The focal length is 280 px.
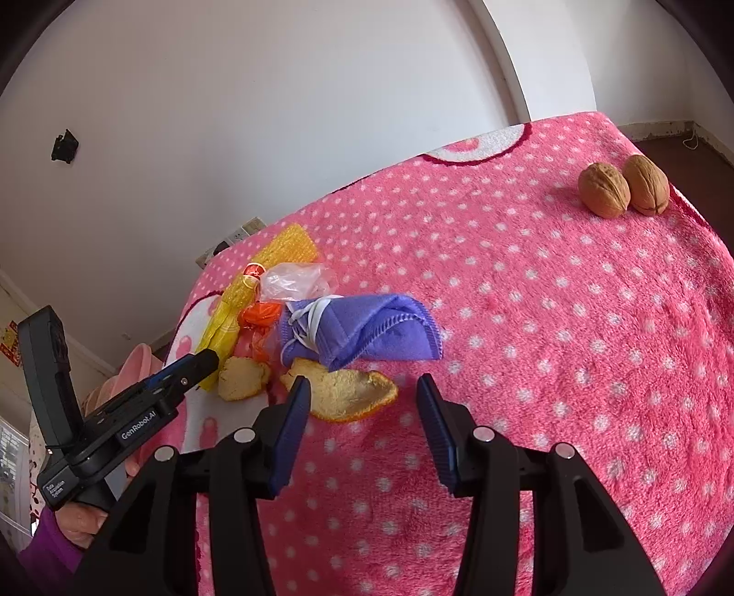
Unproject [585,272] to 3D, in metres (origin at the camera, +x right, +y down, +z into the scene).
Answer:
(0.110, -0.019, 0.109)

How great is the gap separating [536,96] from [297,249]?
805 mm

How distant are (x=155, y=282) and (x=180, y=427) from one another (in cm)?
140.2

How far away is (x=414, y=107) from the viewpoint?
664 millimetres

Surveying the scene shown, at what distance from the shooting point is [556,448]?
64mm

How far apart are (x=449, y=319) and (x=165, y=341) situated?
83.30 inches

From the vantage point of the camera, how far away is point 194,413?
20.6cm

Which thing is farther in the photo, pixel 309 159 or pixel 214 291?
pixel 309 159

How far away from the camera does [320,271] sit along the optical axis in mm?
178

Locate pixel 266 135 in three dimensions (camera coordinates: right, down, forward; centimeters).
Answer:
(-30.9, -54.8, 72.2)

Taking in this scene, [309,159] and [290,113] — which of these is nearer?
[290,113]

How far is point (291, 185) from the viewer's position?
2.861 feet

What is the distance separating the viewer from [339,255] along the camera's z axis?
0.706 feet

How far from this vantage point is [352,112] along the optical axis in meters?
0.681

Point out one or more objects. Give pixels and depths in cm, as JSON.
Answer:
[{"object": "purple mask", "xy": [367, 335], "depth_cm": 12.2}, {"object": "large orange peel", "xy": [353, 397], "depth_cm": 13.2}]

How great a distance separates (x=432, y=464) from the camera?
0.102 metres

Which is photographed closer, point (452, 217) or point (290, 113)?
point (452, 217)

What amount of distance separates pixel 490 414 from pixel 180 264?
4.616 feet
